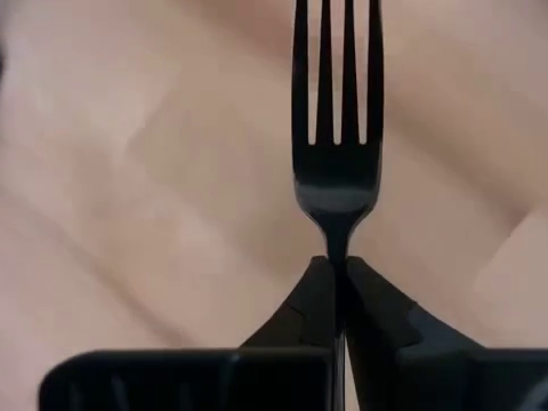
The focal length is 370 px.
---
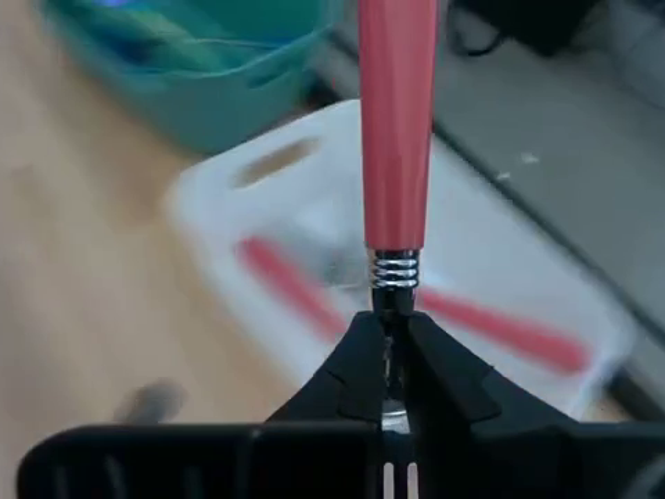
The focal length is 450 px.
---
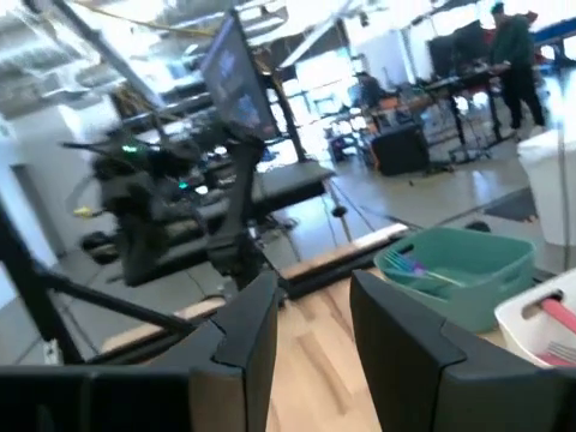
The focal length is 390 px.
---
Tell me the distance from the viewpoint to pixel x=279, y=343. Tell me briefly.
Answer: 25.2 inches, roughly.
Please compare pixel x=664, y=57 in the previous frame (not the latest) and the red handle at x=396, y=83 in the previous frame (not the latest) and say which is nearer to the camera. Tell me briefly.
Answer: The closer one is the red handle at x=396, y=83 in the previous frame (not the latest).
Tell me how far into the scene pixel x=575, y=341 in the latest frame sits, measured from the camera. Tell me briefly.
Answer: Depth: 16.2 inches.
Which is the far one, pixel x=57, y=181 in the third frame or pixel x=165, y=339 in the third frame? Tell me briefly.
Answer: That's pixel x=57, y=181 in the third frame.
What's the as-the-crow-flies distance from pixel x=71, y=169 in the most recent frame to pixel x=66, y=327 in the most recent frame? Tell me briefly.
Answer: Approximately 189.5 inches.
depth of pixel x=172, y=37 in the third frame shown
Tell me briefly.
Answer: Pixel x=172, y=37 in the third frame shown sits about 170.3 inches away.
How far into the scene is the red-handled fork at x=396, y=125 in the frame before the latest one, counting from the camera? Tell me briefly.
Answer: That's 3.5 inches.
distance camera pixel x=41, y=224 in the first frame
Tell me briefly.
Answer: That's 6.7 inches.
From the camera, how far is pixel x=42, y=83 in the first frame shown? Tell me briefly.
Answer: It's roughly 6.8 inches from the lens.
